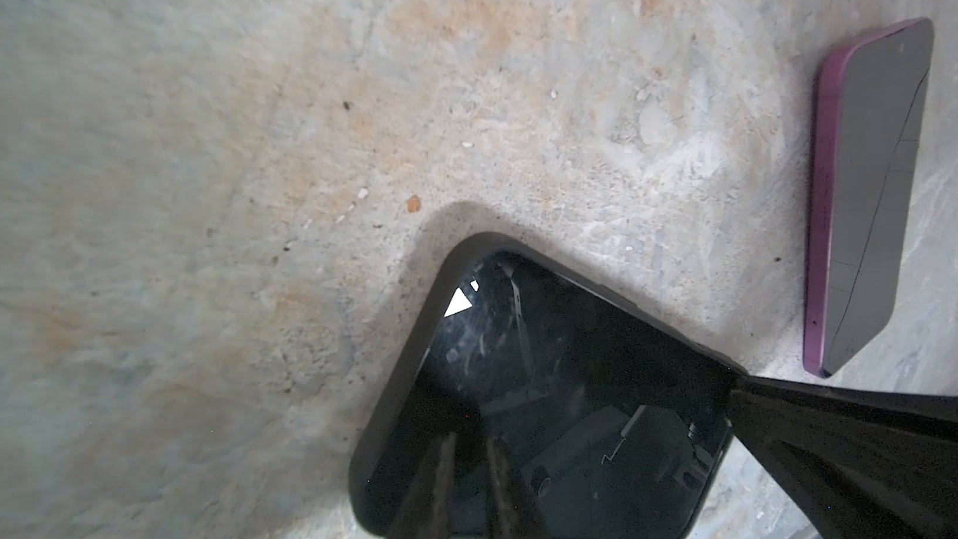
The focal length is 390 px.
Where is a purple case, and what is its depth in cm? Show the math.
Pixel: (865, 194)
Edge pixels: (831, 375), (879, 28)
Span in the image = √((879 - 831)² + (375 - 28)²) = 350 px
True span ≈ 14.7 cm
Depth = focal length · true span / span in the image = 390 · 14.7 / 350 = 16.4 cm
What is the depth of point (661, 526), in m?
0.151
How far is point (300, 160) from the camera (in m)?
0.082
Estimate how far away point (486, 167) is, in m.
0.101
